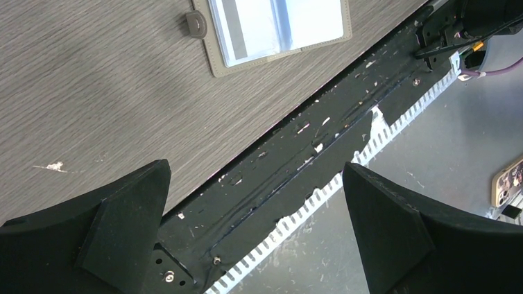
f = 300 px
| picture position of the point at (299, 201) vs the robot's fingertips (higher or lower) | lower |
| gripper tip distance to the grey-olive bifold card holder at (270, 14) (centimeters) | 18.8 |
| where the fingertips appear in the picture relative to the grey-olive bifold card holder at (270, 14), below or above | below |
